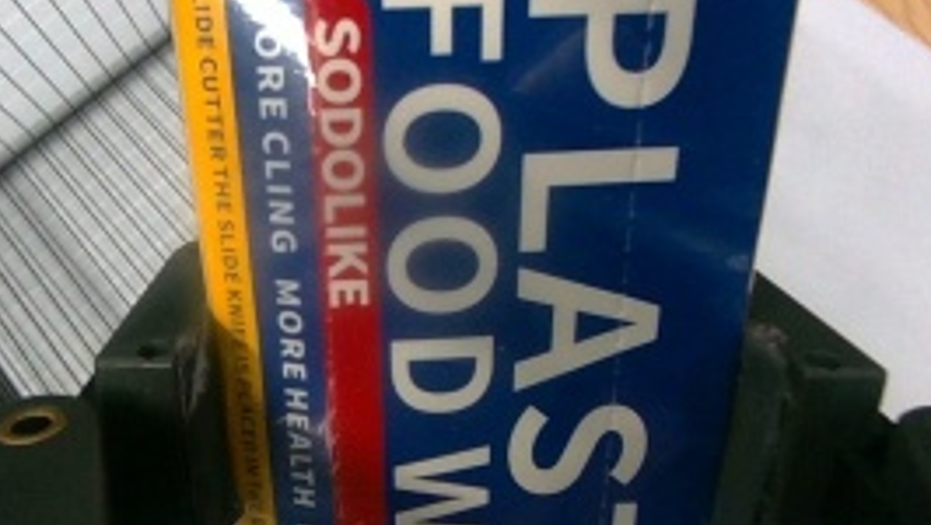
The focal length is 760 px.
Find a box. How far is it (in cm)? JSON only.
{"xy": [484, 12], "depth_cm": 5.8}
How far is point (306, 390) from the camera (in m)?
0.07
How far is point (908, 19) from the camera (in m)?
0.36
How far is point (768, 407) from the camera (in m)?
0.07
